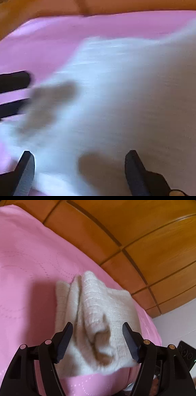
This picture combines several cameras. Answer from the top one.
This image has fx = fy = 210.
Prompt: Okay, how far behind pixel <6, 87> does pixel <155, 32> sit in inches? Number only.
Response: 7.6

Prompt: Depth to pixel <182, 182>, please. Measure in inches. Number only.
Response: 6.7

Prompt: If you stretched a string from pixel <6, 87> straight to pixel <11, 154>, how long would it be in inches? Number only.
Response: 5.2

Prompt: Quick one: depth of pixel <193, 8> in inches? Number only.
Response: 17.2

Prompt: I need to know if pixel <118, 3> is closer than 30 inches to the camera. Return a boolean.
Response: True

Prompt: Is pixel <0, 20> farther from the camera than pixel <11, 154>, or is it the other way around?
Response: pixel <0, 20>

